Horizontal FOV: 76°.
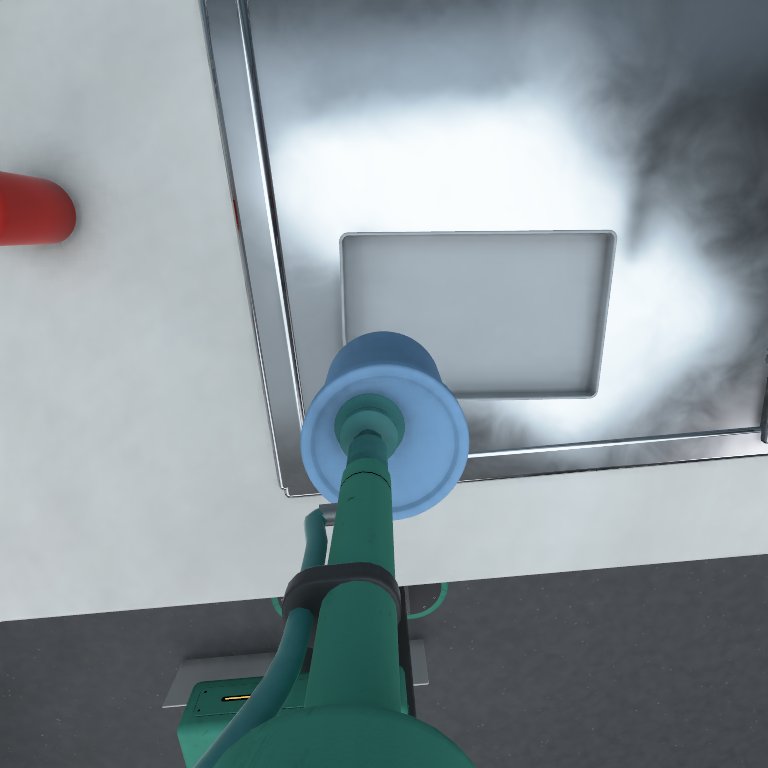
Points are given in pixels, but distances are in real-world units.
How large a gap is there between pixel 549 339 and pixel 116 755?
7.586 ft

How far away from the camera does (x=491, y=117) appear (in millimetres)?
426

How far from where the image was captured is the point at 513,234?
1.481 ft

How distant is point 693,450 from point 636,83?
0.361 meters

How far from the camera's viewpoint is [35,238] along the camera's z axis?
402 mm

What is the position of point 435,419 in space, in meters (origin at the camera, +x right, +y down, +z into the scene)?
(0.024, 0.017, 0.230)

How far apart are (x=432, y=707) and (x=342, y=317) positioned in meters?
1.874

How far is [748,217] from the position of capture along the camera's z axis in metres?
0.456

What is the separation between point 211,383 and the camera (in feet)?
1.615

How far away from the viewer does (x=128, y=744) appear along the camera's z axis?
1840mm

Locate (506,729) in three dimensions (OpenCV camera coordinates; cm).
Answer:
(46.5, 131.2, 186.5)

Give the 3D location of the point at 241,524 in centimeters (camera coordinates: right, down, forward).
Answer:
(-15.7, 15.5, 54.0)

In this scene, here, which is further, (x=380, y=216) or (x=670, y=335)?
(x=670, y=335)

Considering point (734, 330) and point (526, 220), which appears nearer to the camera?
point (526, 220)

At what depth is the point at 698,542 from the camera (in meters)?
0.562

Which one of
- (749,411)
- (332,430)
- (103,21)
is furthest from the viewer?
(749,411)

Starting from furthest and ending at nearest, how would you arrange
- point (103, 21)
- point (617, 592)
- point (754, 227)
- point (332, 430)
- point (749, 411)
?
1. point (617, 592)
2. point (749, 411)
3. point (754, 227)
4. point (103, 21)
5. point (332, 430)

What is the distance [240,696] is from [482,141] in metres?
0.743

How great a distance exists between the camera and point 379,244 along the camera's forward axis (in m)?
0.454

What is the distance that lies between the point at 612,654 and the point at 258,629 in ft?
4.155

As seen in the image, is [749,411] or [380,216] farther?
[749,411]

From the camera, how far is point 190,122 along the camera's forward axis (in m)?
0.423

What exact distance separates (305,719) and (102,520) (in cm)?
56.4
